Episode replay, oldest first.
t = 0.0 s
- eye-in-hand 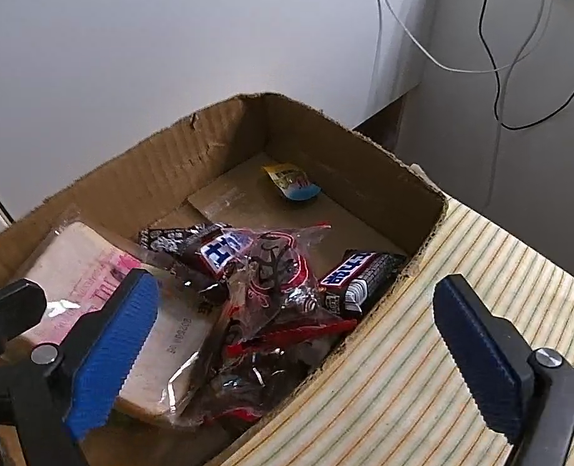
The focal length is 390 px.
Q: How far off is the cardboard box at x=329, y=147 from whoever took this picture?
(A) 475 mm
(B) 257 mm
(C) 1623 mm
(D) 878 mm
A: (B) 257 mm
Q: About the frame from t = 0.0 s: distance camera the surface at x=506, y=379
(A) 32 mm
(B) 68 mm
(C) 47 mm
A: (B) 68 mm
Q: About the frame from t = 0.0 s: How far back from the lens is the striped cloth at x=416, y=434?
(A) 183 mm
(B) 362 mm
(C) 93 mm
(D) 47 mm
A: (A) 183 mm
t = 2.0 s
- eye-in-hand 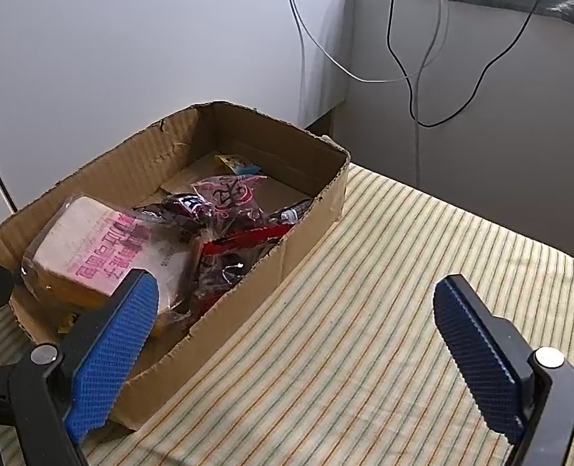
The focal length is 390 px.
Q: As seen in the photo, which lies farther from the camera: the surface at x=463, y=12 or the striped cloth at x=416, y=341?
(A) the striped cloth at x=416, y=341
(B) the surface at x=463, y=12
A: (B) the surface at x=463, y=12
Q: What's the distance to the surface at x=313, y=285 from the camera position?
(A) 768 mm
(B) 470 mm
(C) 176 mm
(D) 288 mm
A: (D) 288 mm
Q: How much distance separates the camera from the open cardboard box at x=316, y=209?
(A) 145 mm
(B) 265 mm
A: (B) 265 mm
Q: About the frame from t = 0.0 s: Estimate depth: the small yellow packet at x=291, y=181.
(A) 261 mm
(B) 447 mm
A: (A) 261 mm
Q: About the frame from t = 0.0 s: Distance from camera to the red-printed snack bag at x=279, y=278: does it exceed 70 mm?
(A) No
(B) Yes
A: (B) Yes
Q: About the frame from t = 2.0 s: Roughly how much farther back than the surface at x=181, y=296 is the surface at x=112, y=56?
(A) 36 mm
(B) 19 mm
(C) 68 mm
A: (C) 68 mm
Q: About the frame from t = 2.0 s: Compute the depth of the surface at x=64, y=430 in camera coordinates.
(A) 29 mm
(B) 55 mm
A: (B) 55 mm
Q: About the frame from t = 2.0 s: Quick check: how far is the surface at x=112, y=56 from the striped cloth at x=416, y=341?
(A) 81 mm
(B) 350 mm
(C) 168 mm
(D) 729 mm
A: (B) 350 mm
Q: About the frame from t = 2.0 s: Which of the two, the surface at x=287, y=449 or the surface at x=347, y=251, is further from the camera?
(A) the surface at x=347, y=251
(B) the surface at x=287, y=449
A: (A) the surface at x=347, y=251
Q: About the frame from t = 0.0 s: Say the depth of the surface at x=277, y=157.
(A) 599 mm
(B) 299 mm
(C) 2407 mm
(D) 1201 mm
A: (B) 299 mm
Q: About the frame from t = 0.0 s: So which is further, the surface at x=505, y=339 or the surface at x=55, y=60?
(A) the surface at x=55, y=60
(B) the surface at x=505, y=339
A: (A) the surface at x=55, y=60
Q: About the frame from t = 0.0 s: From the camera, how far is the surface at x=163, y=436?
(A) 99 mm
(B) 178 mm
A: (B) 178 mm
